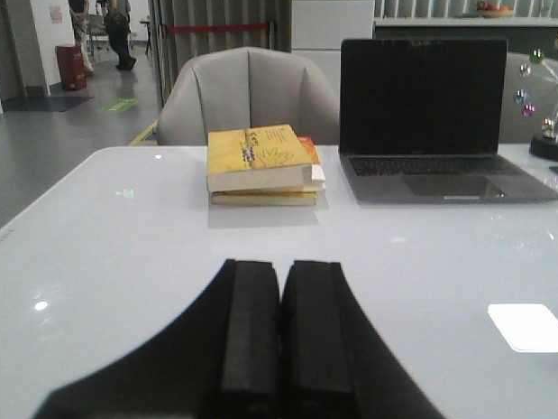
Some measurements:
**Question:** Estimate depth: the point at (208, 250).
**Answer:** Maybe 533 millimetres.

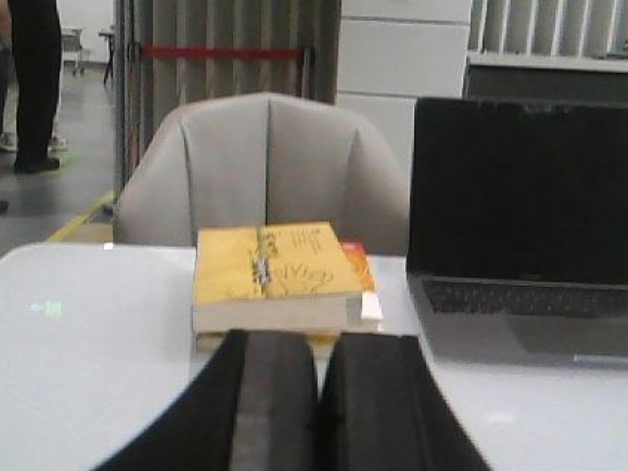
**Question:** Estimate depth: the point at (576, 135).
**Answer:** Maybe 842 millimetres.

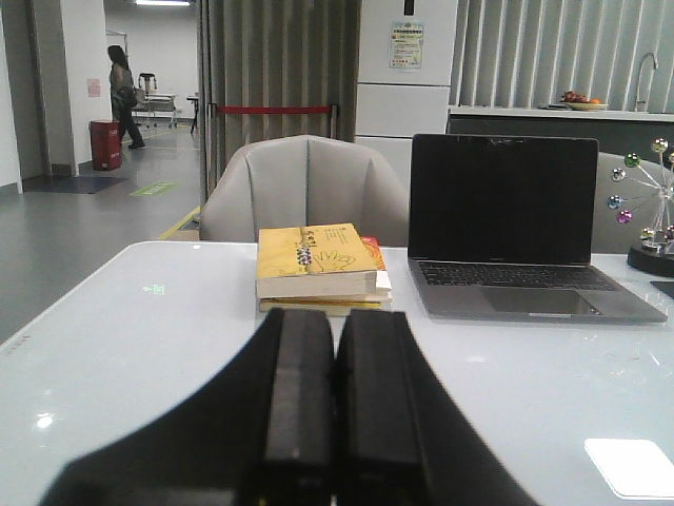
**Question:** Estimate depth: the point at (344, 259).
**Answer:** Maybe 659 millimetres.

